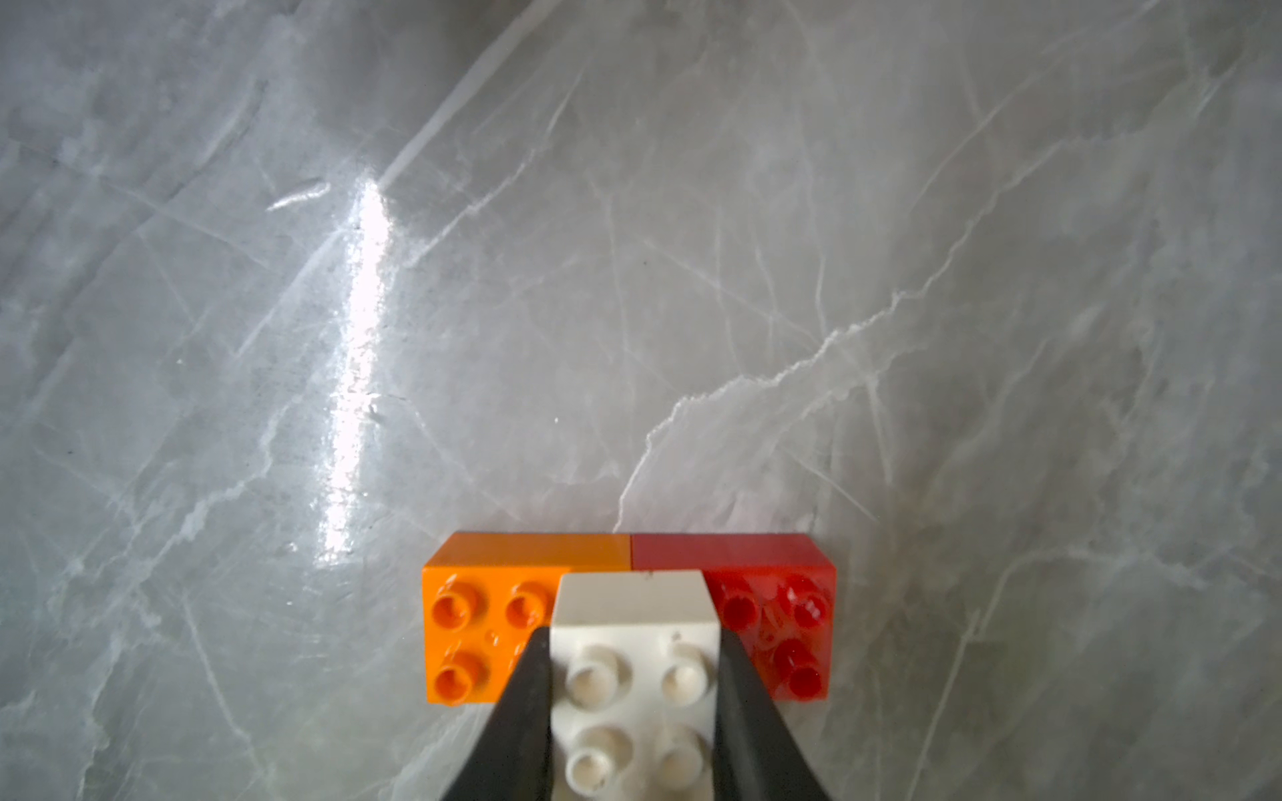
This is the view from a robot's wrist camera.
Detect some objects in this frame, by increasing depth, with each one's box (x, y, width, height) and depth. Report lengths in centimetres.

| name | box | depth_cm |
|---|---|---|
| orange toy brick | [423, 532, 208, 174] | 10.3 |
| red toy brick | [632, 534, 205, 167] | 10.5 |

